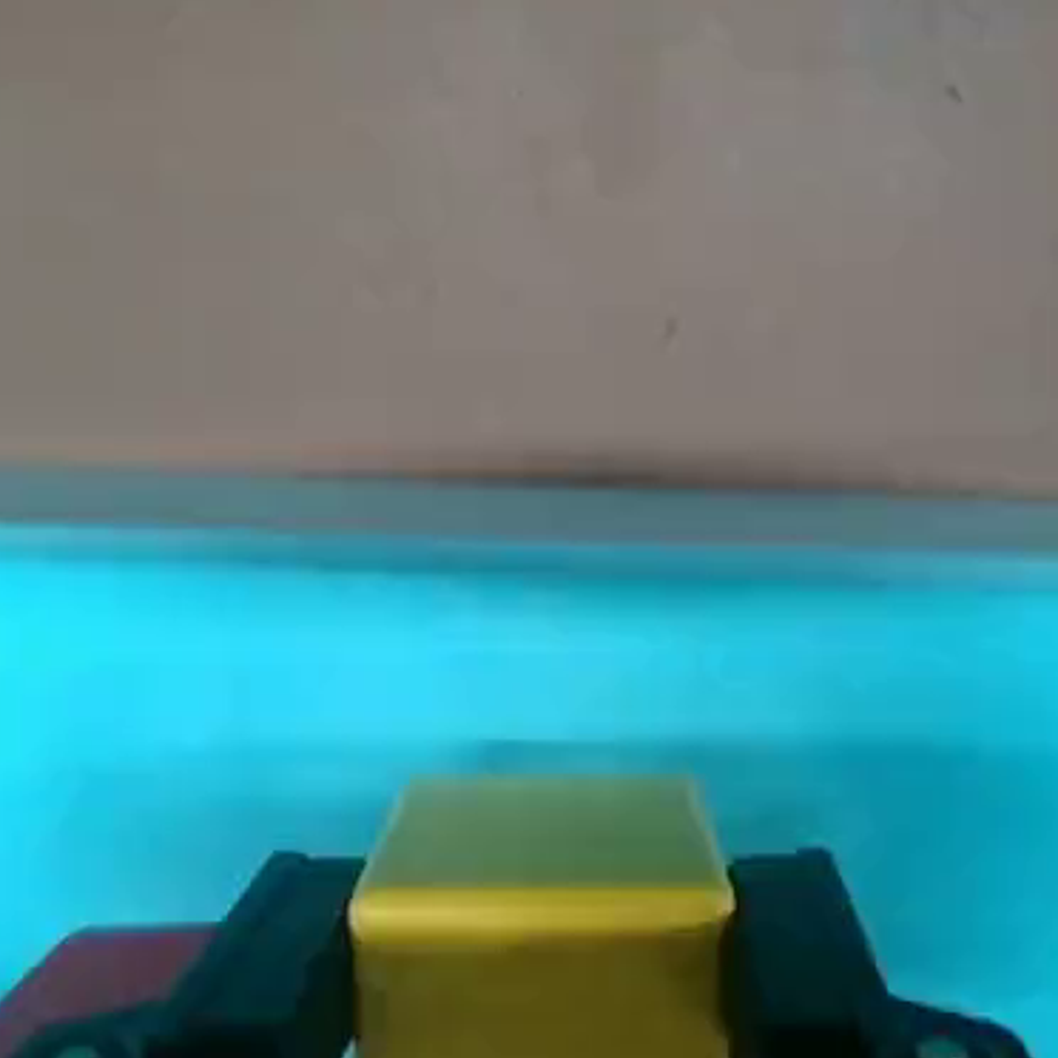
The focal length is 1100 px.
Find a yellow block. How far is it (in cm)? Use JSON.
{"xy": [536, 917], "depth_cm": 12.5}
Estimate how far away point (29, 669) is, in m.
0.22
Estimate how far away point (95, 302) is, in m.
0.21
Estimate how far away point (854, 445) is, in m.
0.21
